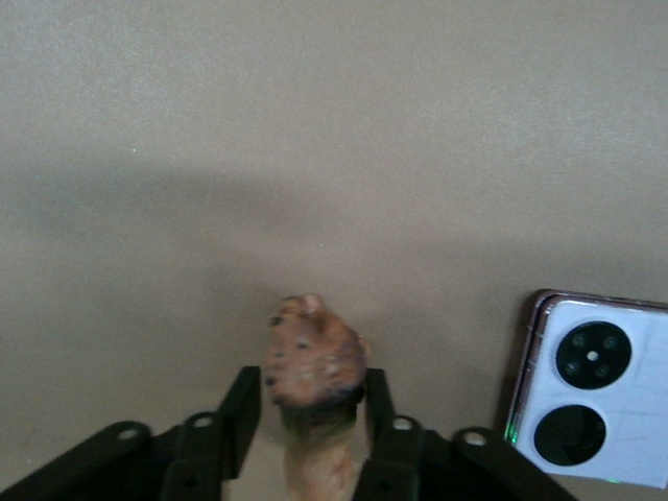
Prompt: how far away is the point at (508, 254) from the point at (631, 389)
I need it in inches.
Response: The distance is about 3.0 in.

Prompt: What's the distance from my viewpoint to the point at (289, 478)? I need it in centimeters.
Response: 15.9 cm from the camera.

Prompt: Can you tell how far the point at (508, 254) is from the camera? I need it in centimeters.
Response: Its depth is about 18.0 cm.

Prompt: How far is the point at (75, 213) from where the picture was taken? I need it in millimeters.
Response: Roughly 185 mm from the viewpoint.

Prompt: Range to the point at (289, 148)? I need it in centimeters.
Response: About 17.5 cm.

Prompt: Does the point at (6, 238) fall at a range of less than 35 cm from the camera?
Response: yes

